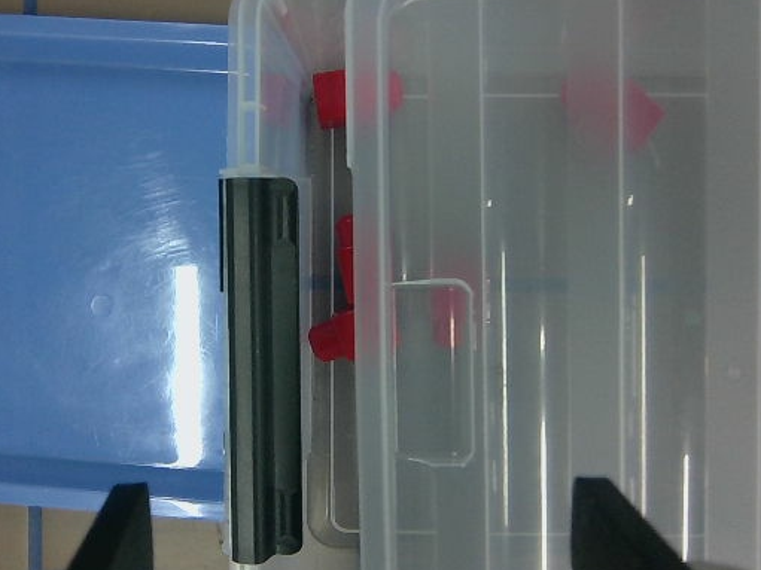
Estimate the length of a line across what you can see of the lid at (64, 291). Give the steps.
Real span ≈ 33.1 cm
Edges: (57, 504), (74, 19)
Span in the image = √((74 − 57)² + (504 − 19)²) = 485 px
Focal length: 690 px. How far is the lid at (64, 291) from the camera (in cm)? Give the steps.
Distance = focal length × real span ÷ span in the image = 690 × 33.1 ÷ 485 = 47.1 cm
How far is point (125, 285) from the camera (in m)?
0.491
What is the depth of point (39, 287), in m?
0.493
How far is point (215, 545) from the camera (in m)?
0.495
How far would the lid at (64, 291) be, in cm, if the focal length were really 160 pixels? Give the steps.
Distance = focal length × real span ÷ span in the image = 160 × 33.1 ÷ 485 = 10.9 cm
